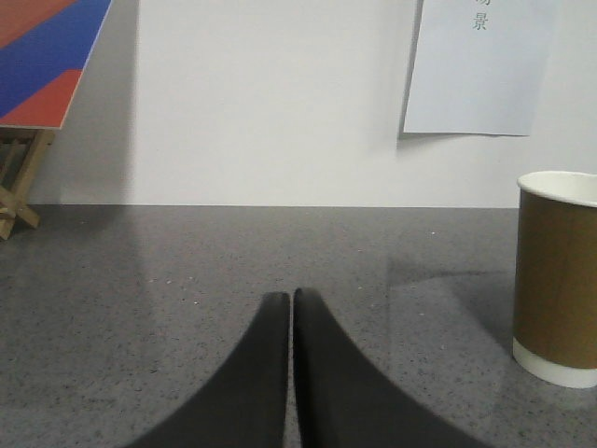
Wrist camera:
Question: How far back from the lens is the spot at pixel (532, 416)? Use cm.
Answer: 28.5cm

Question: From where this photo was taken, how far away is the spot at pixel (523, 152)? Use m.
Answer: 0.707m

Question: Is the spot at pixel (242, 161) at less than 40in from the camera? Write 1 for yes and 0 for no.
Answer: 1

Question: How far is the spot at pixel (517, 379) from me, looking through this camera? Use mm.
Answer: 320mm

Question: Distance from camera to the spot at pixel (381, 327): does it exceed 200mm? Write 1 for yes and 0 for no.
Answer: 1

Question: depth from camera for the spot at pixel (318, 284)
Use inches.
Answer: 17.8in

